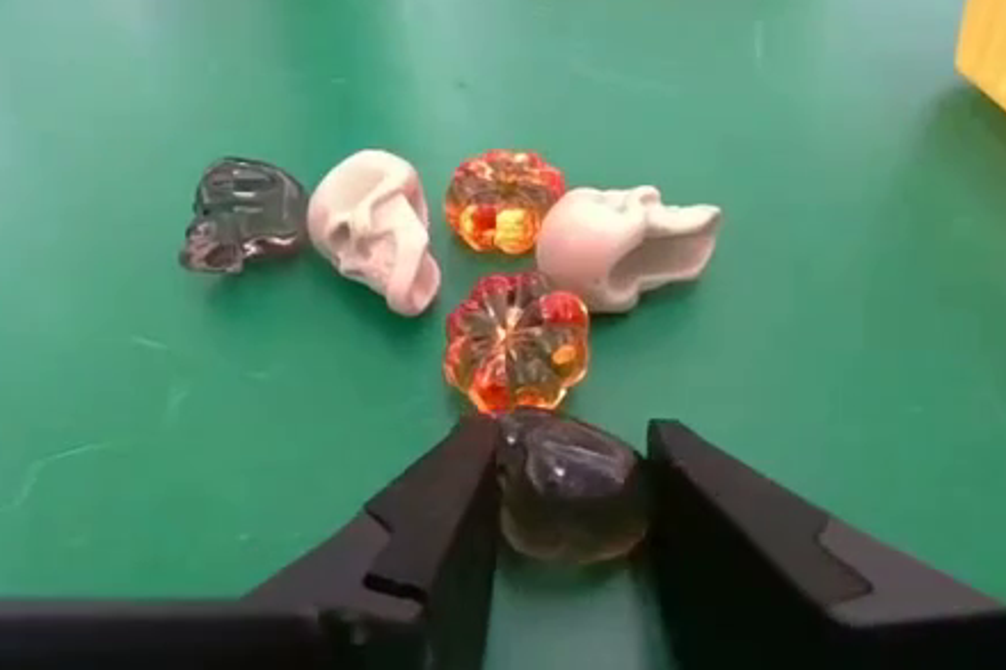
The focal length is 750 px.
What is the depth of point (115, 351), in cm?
12.4
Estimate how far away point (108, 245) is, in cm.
14.1
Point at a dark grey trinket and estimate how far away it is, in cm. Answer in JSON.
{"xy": [570, 485], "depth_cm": 9.1}
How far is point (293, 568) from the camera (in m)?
0.065
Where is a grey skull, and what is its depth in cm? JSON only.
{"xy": [241, 213], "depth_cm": 12.8}
